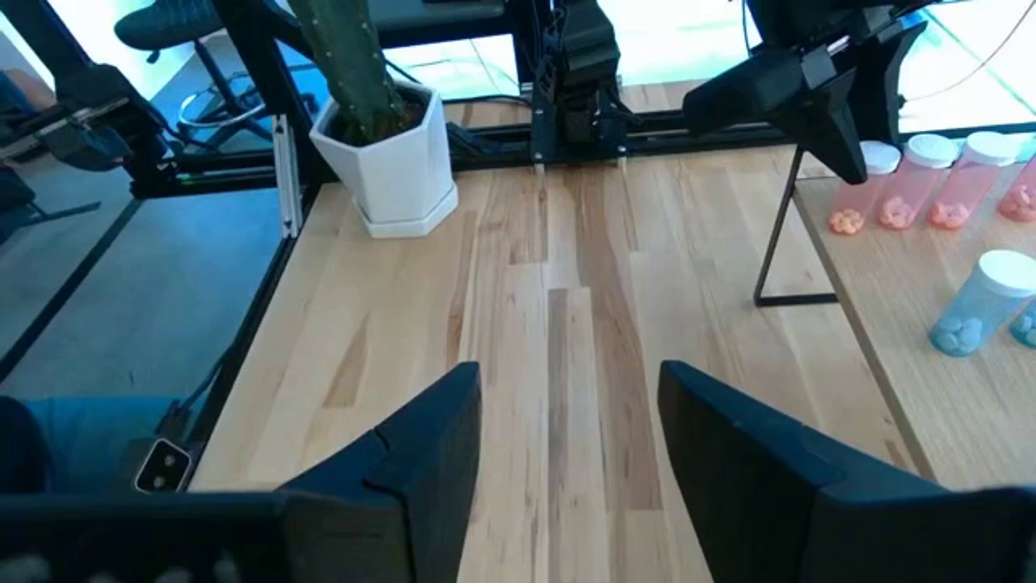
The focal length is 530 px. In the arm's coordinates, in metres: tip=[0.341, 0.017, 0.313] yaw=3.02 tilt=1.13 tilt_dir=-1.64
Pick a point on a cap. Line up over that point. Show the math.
Cap: pixel (933, 153)
Spot straight below the gripper: below the picture
Offset right in the picture ≈ 0.225 m
Offset up in the picture ≈ 0.219 m
Picture right, in the arm's axes = (cos(yaw), sin(yaw)) = (cos(3.02), sin(3.02)) = (-0.993, 0.121)
Picture up, in the arm's axes = (-sin(yaw), cos(yaw)) = (-0.121, -0.993)
Move = offset right × picture right + offset up × picture up = 0.225 × (-0.993, 0.121) + 0.219 × (-0.121, -0.993) = (-0.250, -0.190) m
Goal = tip + move = (0.341, 0.017) + (-0.250, -0.190) = (0.091, -0.173) m
Distance to move = √((-0.250)² + (-0.190)²) = 0.314 m
Lined up before the move (within 0.02 m)? 0.314 ≥ 0.02, so no
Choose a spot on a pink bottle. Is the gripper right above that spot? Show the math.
Pink bottle: pixel (991, 151)
Spot straight below the gripper: below the picture
Offset right in the picture ≈ 0.258 m
Offset up in the picture ≈ 0.217 m
Picture right, in the arm's axes = (cos(yaw), sin(yaw)) = (cos(3.02), sin(3.02)) = (-0.993, 0.121)
Picture up, in the arm's axes = (-sin(yaw), cos(yaw)) = (-0.121, -0.993)
Move = offset right × picture right + offset up × picture up = 0.258 × (-0.993, 0.121) + 0.217 × (-0.121, -0.993) = (-0.282, -0.184) m
Goal = tip + move = (0.341, 0.017) + (-0.282, -0.184) = (0.059, -0.167) m
Distance to move = √((-0.282)² + (-0.184)²) = 0.337 m
Lined up (within 0.02 m)? 0.337 ≥ 0.02, so no
